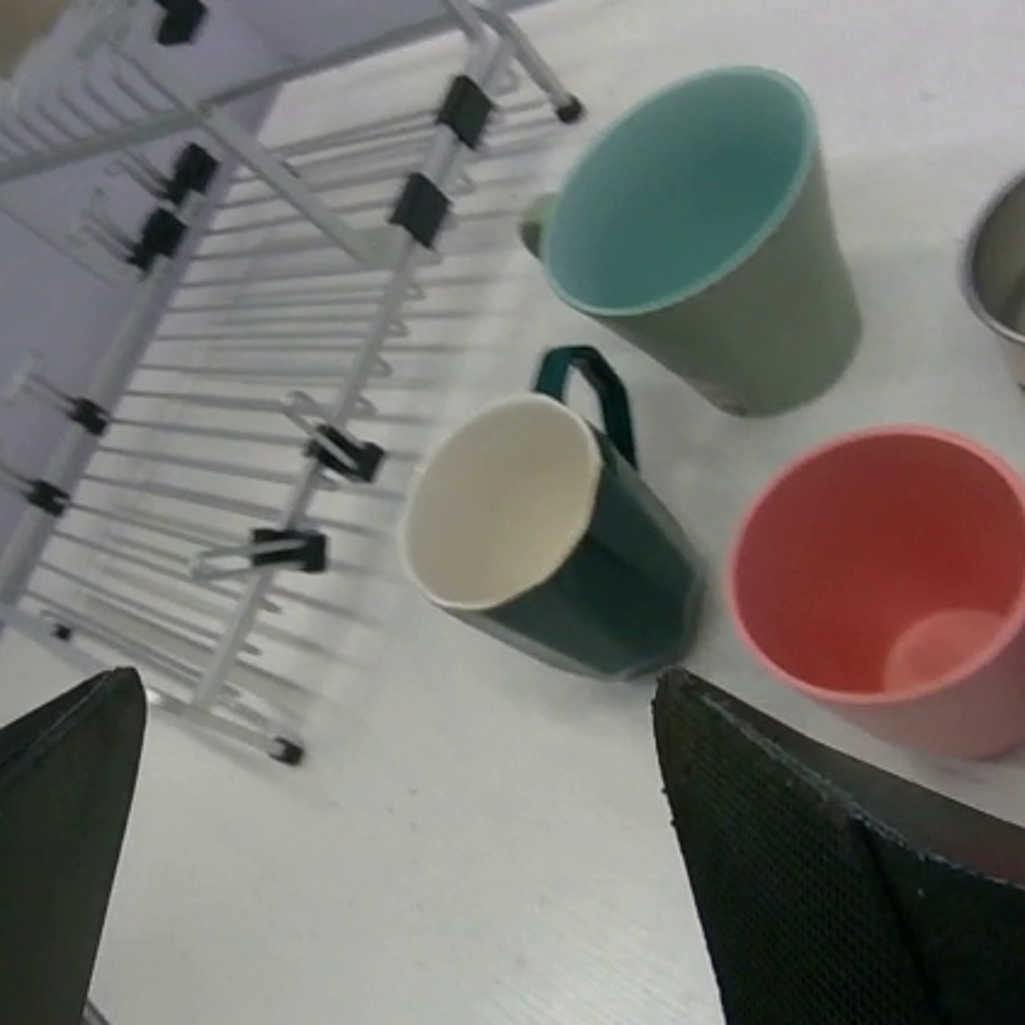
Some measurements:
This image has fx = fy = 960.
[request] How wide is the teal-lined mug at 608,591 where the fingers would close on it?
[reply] I'd estimate 8.6 centimeters.
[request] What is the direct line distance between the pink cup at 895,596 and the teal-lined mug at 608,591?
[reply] That's roughly 9.5 centimeters.
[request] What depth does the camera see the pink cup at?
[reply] It's roughly 31.7 centimeters from the lens.
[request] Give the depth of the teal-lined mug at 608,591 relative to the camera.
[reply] About 32.7 centimeters from the camera.
